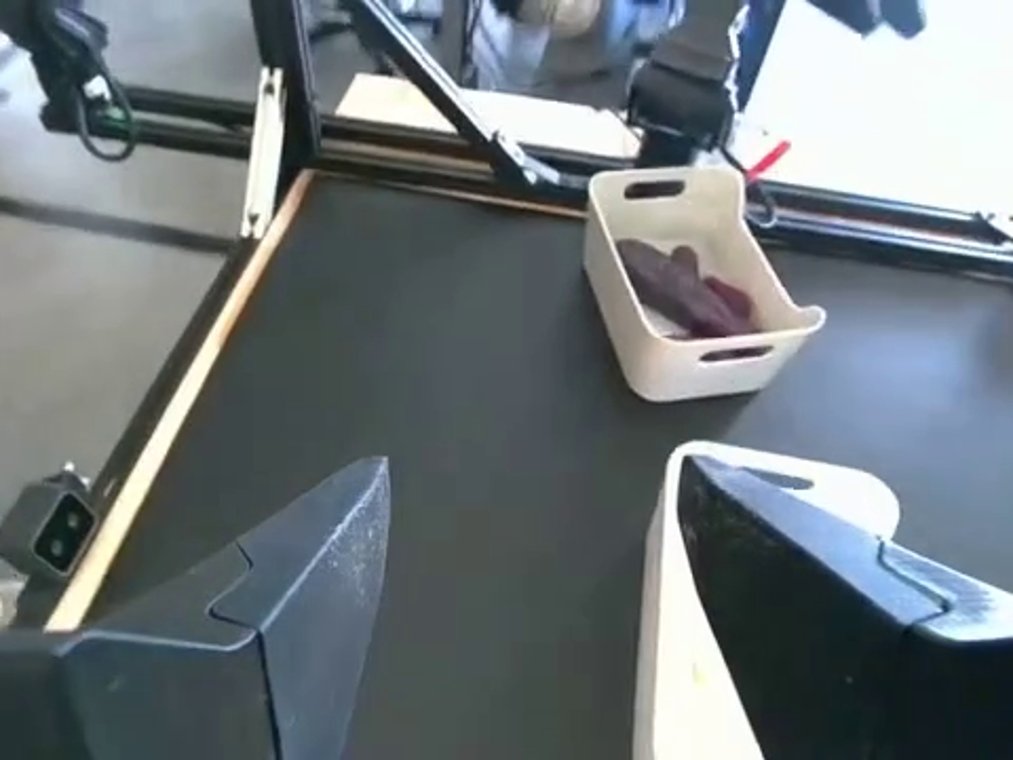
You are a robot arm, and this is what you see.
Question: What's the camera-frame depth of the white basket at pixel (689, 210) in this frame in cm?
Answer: 64.1 cm

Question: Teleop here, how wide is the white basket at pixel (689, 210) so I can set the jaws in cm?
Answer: 15.0 cm

